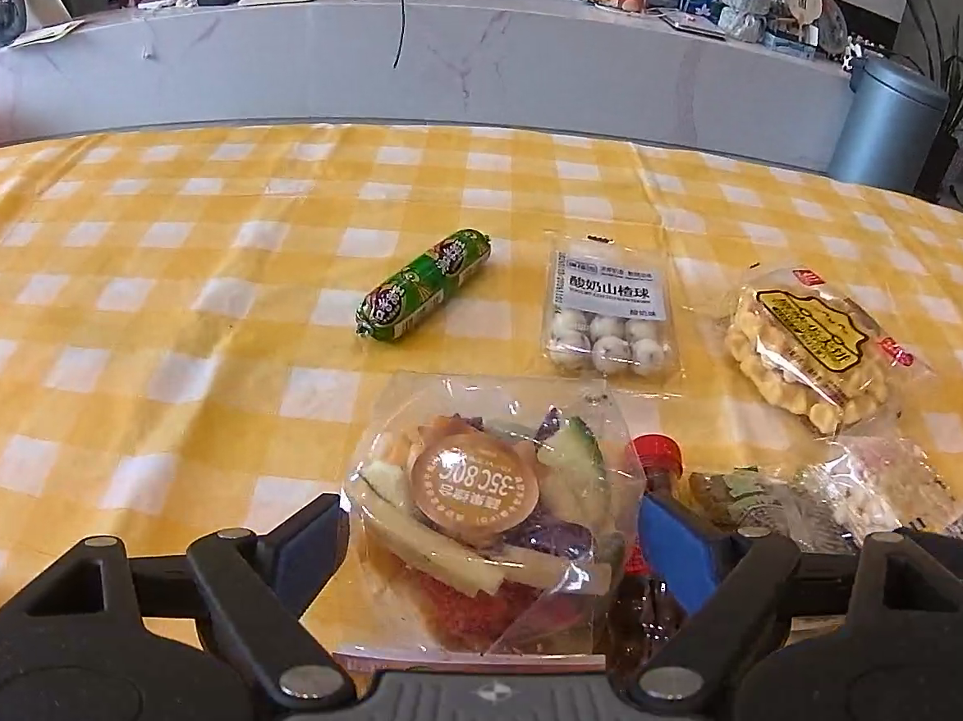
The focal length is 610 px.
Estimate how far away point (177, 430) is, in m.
0.219
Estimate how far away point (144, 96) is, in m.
1.282
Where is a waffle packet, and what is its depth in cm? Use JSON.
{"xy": [806, 336], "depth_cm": 25.0}
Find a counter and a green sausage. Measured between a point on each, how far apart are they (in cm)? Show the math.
Counter: at (121, 303), depth: about 27.0 cm
Green sausage: at (425, 285), depth: about 26.8 cm
Offset across the image: about 15.9 cm
Depth offset = 27.0 - 26.8 = 0.2 cm
Straight-line distance = sqrt(offset across the image^2 + depth offset^2) = sqrt(15.9^2 + 0.2^2) = 15.9 cm
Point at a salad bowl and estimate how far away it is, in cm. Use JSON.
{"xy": [487, 521], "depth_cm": 13.9}
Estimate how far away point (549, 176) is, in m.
0.394
